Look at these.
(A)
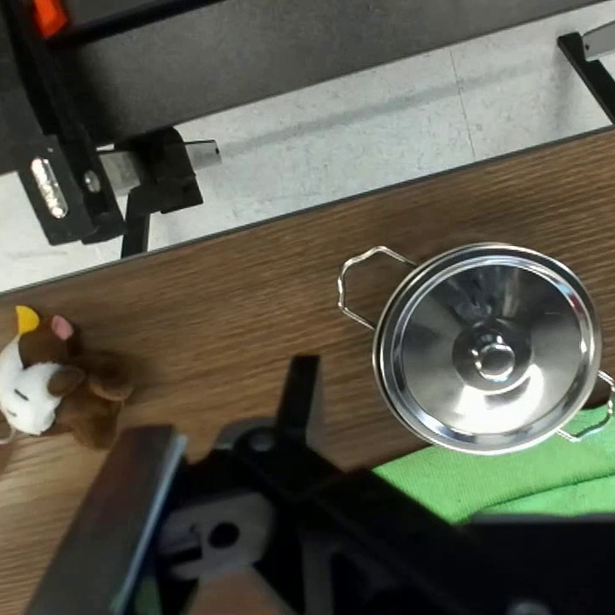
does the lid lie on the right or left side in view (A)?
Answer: right
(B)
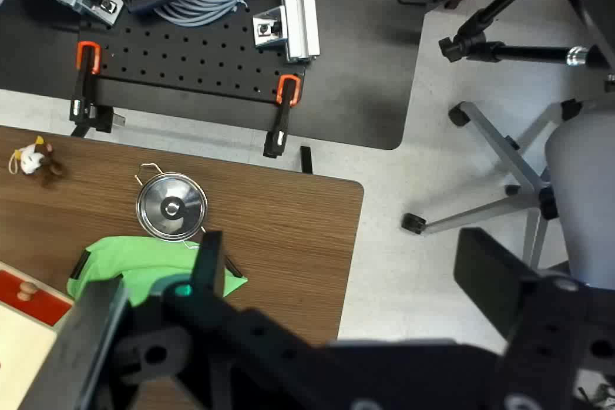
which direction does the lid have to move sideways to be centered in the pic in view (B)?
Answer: right
